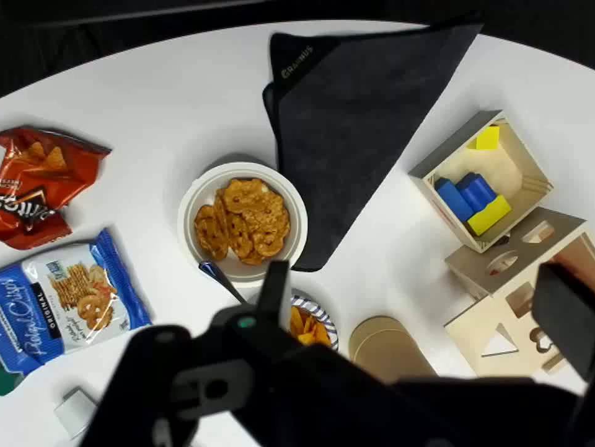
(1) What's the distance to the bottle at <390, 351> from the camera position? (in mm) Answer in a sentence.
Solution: Looking through the camera, the bottle at <390, 351> is about 560 millimetres away.
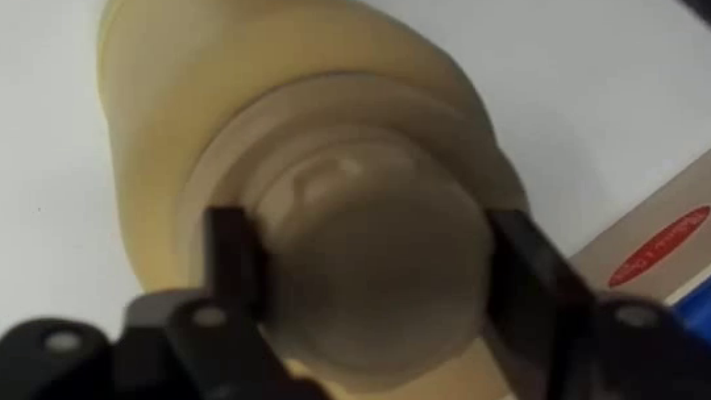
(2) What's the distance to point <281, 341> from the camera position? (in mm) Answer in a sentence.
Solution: Looking through the camera, point <281, 341> is about 161 millimetres away.
